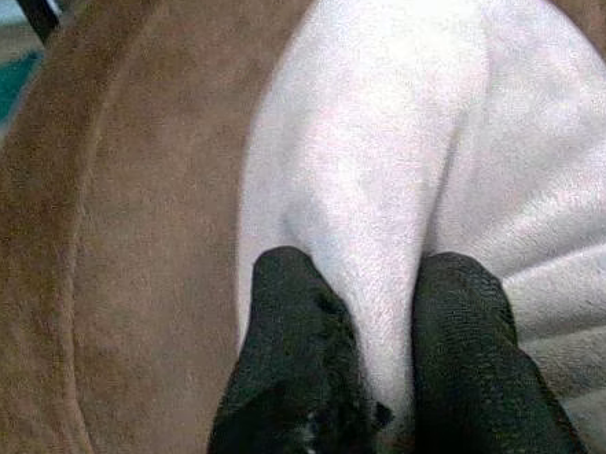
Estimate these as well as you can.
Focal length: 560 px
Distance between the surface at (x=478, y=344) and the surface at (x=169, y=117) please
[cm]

26.6 cm

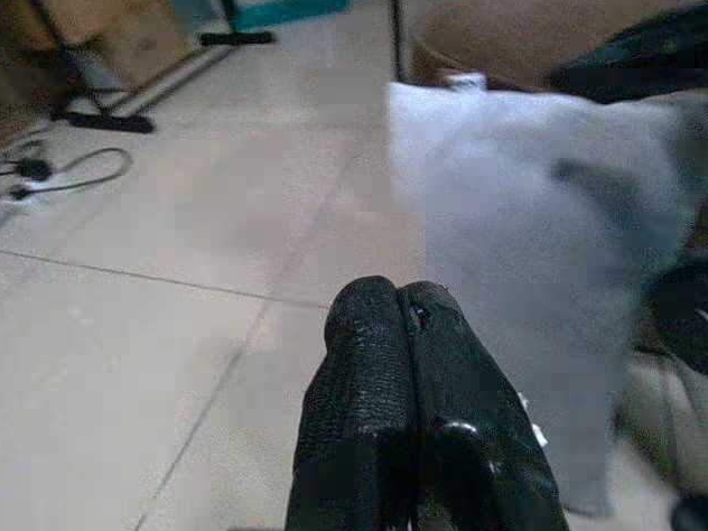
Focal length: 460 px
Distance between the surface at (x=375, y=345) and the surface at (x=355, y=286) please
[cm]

2.1 cm

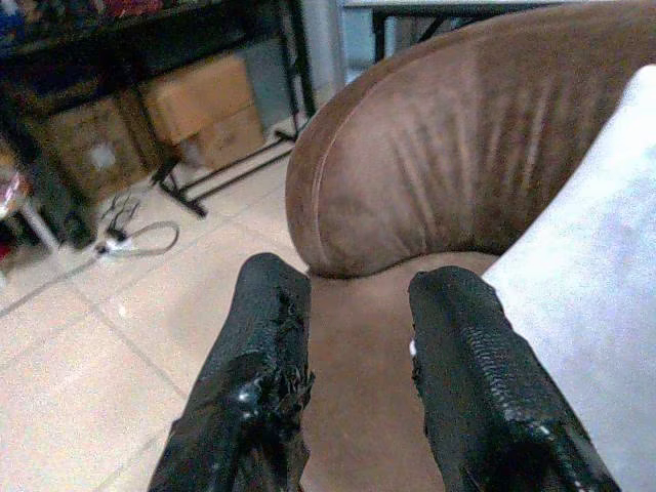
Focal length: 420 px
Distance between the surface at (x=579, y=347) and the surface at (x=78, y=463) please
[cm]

104.2 cm

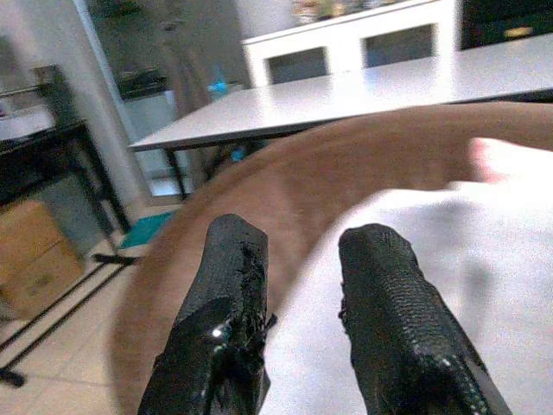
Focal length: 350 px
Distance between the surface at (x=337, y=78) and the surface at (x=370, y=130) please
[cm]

52.9 cm

